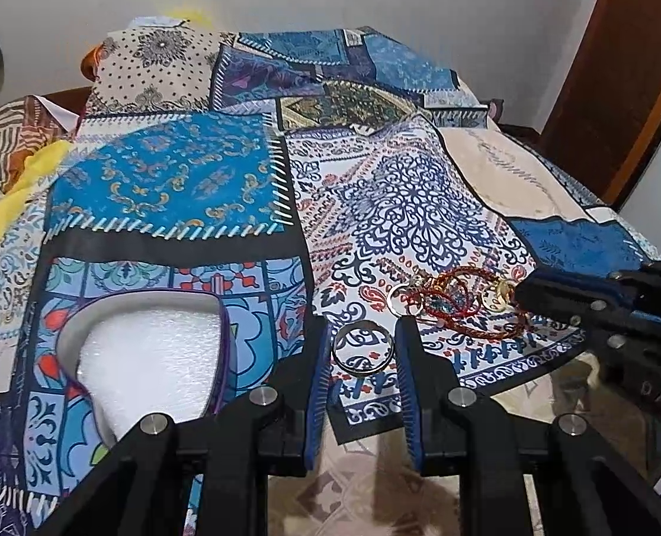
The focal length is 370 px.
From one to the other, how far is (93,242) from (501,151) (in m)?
0.462

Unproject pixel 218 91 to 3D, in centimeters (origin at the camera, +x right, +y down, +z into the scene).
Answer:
(-19.8, -29.6, 55.1)

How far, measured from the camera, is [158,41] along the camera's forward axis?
0.492m

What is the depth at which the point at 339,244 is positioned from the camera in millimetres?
240

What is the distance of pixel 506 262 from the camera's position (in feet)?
0.757

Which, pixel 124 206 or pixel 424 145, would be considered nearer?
pixel 124 206

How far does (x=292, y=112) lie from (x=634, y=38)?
1975mm

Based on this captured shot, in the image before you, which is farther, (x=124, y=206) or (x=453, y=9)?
(x=453, y=9)

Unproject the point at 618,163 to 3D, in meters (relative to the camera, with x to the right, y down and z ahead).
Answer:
(1.481, -0.514, 1.391)

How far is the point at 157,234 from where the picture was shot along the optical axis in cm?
25.4

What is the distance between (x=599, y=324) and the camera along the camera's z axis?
0.116 meters

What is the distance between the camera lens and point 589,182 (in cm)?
161.4

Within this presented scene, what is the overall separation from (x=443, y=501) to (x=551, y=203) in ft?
1.010

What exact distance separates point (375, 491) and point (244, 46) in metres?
0.741

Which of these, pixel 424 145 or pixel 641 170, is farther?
pixel 641 170

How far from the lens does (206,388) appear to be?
155mm

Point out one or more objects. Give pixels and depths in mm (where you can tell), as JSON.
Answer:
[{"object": "patchwork bedspread", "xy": [174, 187], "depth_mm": 292}, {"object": "box", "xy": [150, 358], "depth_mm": 168}, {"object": "silver bangle", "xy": [363, 355]}]

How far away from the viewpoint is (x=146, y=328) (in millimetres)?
179
